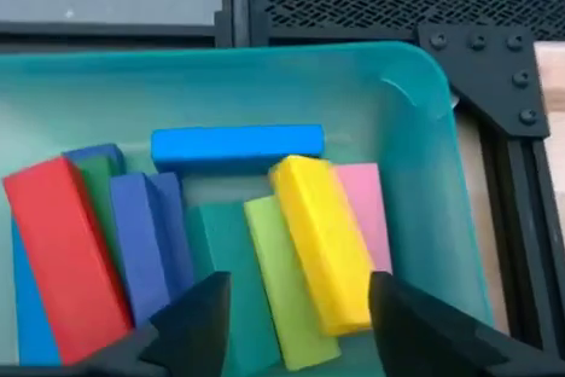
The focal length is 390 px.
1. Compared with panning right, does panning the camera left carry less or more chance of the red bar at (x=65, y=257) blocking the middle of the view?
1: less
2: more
2
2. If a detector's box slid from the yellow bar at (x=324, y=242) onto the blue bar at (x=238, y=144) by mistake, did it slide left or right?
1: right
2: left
2
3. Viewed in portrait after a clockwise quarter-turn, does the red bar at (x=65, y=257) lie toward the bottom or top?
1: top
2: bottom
1
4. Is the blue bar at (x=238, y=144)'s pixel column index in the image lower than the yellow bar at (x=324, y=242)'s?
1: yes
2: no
1
